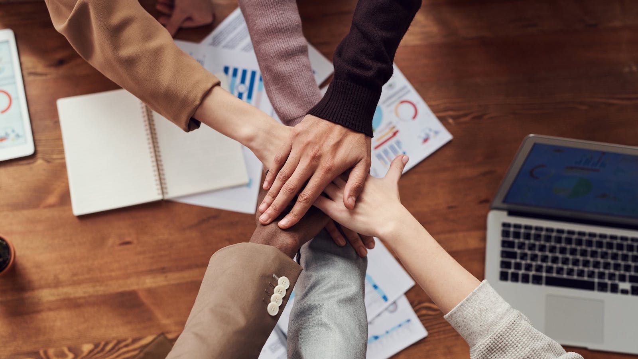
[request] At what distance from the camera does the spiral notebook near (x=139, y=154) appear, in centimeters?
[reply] It's 115.5 centimeters away.
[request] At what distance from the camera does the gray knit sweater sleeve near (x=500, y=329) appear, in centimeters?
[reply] It's 86.7 centimeters away.
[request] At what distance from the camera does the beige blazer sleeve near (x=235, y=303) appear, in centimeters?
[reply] It's 82.5 centimeters away.
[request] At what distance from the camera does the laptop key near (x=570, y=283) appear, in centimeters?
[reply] It's 109.0 centimeters away.
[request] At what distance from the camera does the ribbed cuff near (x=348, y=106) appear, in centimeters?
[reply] It's 100.1 centimeters away.
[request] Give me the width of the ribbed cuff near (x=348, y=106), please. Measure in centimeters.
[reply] Something like 8.4 centimeters.
